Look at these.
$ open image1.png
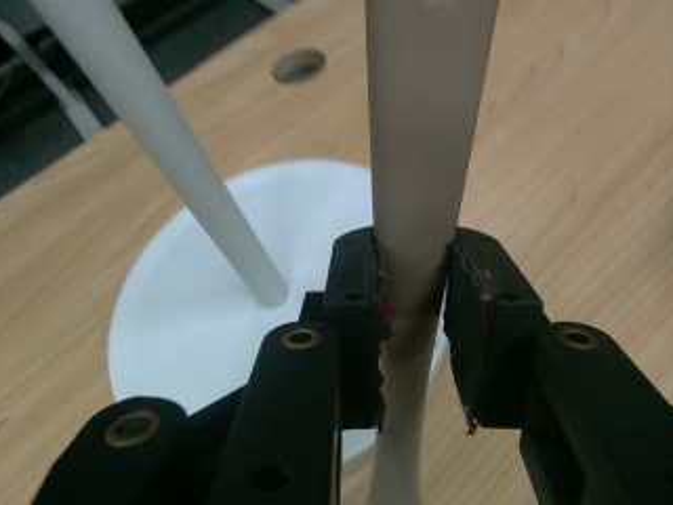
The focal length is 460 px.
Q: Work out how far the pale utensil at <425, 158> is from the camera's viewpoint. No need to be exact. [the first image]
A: Around 8 centimeters.
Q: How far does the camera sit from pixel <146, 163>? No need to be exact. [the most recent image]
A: Around 38 centimeters.
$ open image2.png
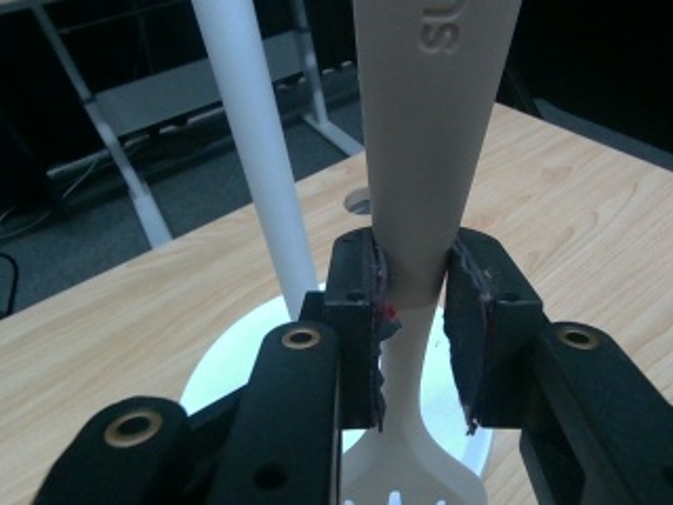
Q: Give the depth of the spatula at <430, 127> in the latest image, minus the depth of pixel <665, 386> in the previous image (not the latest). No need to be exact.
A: -14 centimeters.
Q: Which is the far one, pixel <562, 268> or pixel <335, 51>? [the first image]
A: Pixel <335, 51>.
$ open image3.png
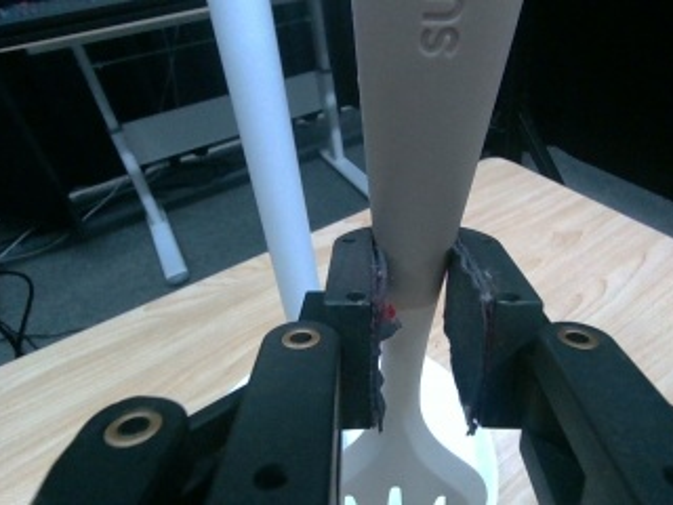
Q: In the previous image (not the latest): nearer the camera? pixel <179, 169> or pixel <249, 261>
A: Pixel <249, 261>.
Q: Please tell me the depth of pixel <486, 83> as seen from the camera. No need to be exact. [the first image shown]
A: Around 34 centimeters.
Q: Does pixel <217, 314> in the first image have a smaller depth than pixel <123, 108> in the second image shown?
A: Yes.
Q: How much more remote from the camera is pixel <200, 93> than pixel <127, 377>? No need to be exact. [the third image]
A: Around 117 centimeters.
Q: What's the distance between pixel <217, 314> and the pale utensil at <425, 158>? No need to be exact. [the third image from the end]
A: Around 22 centimeters.
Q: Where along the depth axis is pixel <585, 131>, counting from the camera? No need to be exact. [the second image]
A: Around 147 centimeters.
